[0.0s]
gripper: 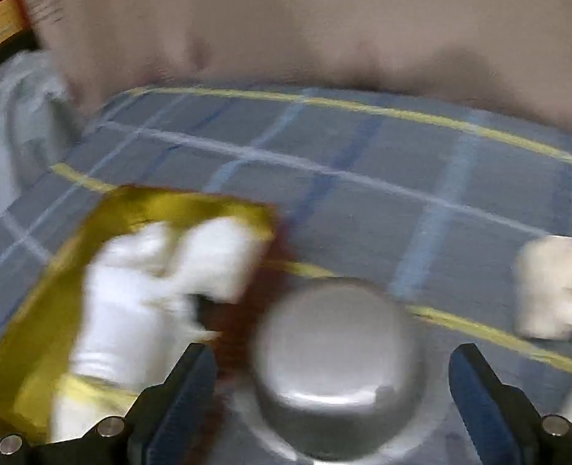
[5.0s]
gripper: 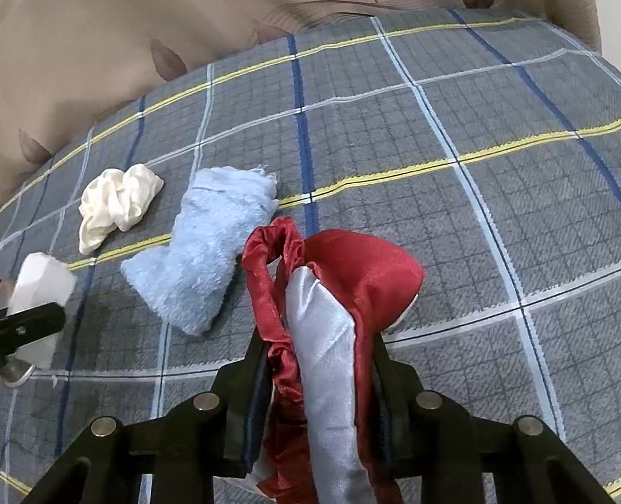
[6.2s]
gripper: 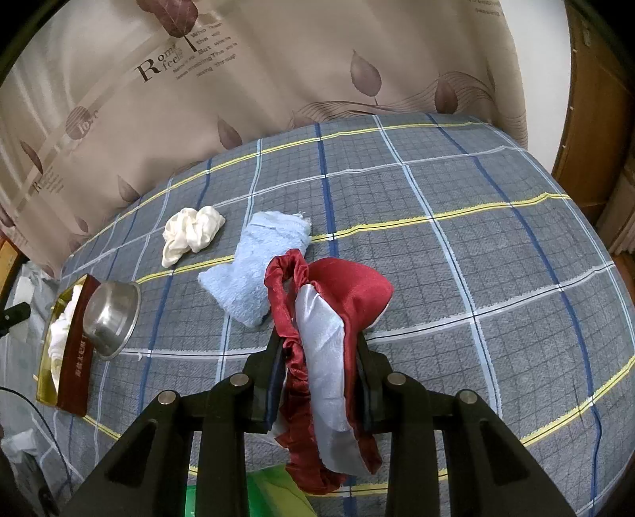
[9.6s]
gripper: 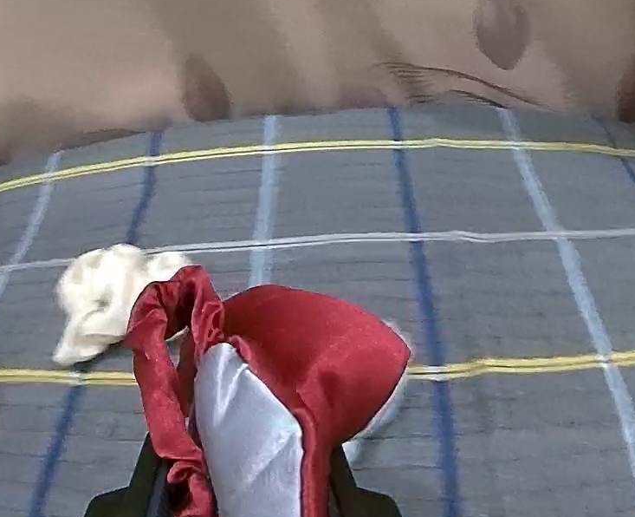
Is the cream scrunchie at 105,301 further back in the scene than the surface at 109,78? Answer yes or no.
no
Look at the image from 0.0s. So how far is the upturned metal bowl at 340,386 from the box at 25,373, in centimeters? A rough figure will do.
approx. 26 cm
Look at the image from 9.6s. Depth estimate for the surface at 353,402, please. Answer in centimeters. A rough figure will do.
approx. 11 cm
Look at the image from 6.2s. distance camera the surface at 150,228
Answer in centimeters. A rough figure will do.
approx. 37 cm
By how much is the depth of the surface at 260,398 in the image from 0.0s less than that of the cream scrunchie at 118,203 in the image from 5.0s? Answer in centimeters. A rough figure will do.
6 cm
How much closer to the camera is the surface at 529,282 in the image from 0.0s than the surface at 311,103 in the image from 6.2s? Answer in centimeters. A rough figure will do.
14 cm
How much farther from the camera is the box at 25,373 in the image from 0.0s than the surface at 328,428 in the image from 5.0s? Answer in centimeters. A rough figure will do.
17 cm
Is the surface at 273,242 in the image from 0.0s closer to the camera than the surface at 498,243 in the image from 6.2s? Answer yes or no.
no
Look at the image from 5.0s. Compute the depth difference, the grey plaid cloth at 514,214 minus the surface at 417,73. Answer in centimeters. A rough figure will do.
approx. -10 cm
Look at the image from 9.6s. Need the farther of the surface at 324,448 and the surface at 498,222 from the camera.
the surface at 498,222
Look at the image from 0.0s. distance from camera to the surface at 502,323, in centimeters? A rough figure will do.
approx. 22 cm
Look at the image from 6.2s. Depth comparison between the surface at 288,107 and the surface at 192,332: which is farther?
the surface at 288,107
